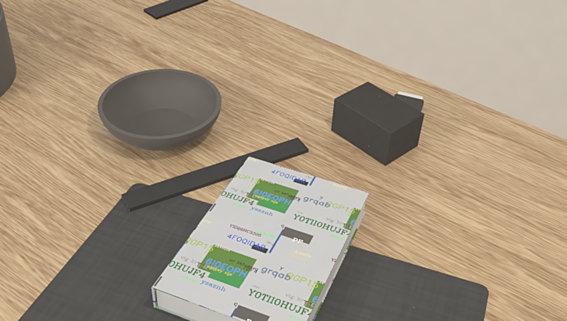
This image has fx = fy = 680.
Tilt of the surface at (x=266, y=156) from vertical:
90 degrees
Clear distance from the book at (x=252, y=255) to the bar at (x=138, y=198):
0.5 cm
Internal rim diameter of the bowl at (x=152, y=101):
11.6 cm
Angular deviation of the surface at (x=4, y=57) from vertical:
1 degree
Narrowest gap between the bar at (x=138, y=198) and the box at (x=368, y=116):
4.1 cm
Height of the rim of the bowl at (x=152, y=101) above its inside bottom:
3.3 cm
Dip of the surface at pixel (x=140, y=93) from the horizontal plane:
51 degrees
